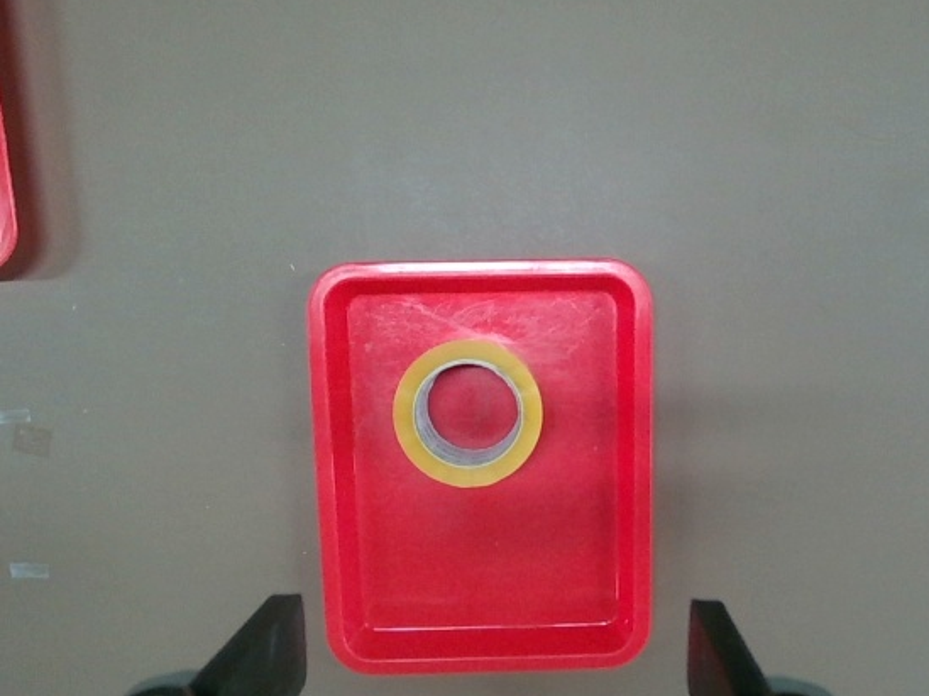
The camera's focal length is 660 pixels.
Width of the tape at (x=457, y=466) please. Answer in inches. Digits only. 4.4
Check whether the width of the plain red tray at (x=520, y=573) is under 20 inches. yes
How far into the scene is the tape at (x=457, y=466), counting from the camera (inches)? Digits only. 19.4
